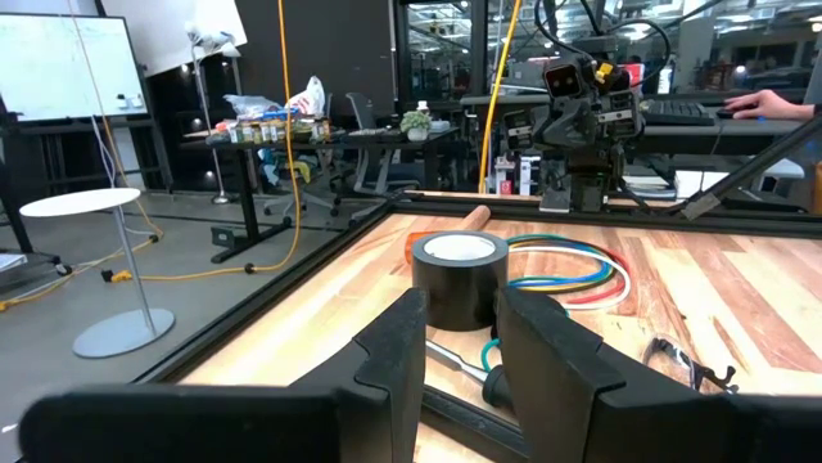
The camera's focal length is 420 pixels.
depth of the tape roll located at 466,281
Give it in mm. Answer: 405mm, roughly.
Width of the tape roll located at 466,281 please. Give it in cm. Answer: Roughly 9.7cm.
